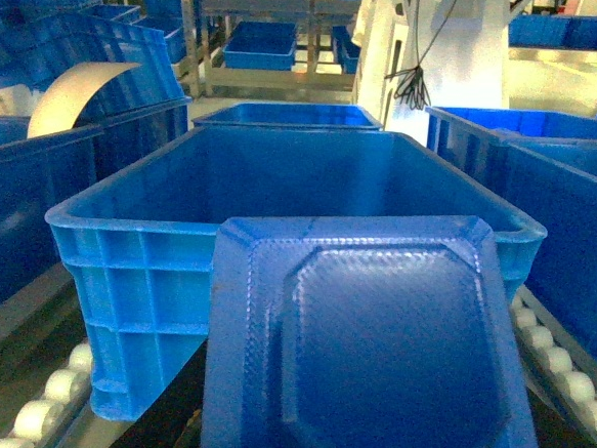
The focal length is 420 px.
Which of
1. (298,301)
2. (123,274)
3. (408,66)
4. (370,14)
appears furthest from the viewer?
(370,14)

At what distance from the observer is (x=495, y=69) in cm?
124.1

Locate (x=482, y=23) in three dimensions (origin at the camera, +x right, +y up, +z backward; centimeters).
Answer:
(54.0, 58.9, -120.5)

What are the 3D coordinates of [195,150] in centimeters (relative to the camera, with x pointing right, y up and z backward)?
(-14.1, 10.1, -57.1)

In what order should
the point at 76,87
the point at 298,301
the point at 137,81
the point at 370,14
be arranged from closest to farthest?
the point at 298,301
the point at 76,87
the point at 137,81
the point at 370,14

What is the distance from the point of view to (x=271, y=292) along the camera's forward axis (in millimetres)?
61

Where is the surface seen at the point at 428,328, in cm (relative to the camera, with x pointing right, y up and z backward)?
(1.9, -1.6, -6.1)

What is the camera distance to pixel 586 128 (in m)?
0.900

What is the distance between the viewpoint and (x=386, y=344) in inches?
2.38

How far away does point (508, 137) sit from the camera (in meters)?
0.612

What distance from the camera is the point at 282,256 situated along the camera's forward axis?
62 mm

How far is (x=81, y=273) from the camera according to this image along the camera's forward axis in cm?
26.4

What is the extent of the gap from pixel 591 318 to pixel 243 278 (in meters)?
0.455

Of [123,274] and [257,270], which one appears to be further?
[123,274]

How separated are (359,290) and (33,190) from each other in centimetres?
53.7

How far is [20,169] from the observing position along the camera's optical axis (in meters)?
0.465

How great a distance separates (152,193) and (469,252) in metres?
0.385

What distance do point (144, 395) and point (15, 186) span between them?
1.000 ft

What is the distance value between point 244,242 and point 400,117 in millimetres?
1317

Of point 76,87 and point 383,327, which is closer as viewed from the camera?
point 383,327

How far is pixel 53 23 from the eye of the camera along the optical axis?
2.111 feet

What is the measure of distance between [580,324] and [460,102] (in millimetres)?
1007

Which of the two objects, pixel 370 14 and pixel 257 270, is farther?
pixel 370 14
